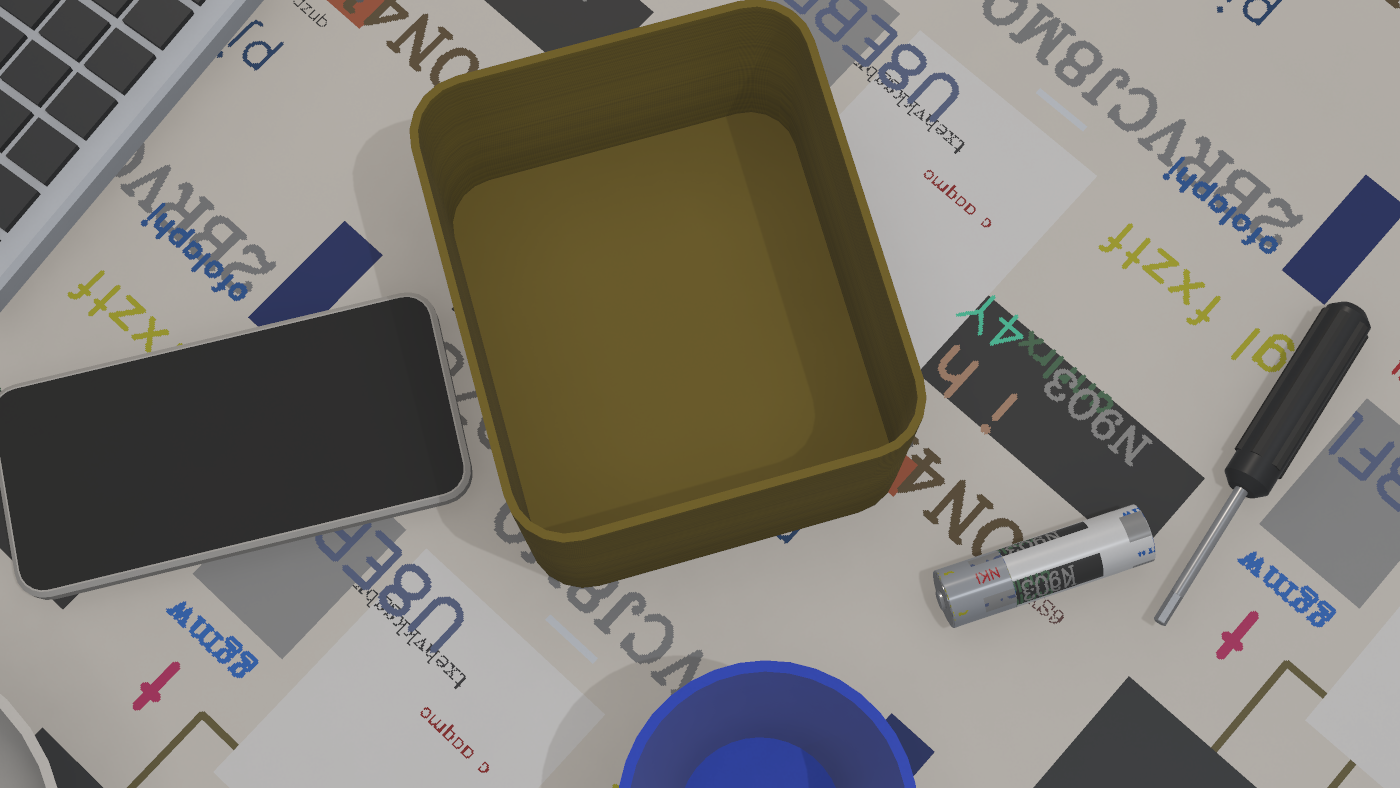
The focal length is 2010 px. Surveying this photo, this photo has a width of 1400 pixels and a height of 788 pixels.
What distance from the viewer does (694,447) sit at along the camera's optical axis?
625mm

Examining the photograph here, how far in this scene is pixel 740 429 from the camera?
2.056 feet

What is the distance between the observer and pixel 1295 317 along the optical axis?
638 millimetres

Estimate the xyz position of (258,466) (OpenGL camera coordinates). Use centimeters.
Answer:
(-13.6, -2.2, -61.9)

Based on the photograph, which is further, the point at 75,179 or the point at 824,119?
the point at 75,179

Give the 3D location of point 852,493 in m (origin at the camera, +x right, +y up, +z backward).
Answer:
(0.044, -0.029, -0.586)

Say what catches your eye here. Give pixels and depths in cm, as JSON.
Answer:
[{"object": "battery", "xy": [1044, 565], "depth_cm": 60.1}, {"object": "bin", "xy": [668, 291], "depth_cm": 63.7}]

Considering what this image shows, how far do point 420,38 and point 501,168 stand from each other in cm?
5.8

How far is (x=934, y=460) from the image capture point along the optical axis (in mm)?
627

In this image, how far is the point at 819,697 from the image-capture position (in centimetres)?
54.6

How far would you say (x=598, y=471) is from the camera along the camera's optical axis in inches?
24.55

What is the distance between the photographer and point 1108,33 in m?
0.661

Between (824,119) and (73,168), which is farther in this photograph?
(73,168)

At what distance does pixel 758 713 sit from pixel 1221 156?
9.40 inches

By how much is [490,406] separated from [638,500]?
0.081m

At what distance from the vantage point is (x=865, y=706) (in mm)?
532

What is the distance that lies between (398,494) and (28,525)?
113mm
